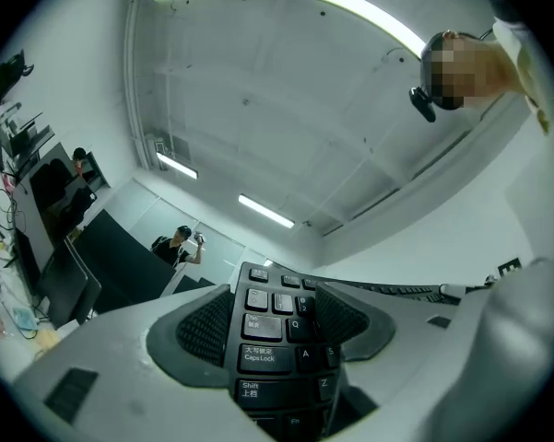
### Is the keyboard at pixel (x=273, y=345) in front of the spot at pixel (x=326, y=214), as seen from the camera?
yes

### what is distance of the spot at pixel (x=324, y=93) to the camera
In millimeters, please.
1438 millimeters

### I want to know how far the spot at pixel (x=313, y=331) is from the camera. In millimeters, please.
79 millimeters

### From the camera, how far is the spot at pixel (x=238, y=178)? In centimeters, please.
323.2 centimeters

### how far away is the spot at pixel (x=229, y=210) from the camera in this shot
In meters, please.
3.165 meters

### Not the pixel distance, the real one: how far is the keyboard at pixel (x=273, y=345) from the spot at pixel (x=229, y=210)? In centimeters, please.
330.4 centimeters

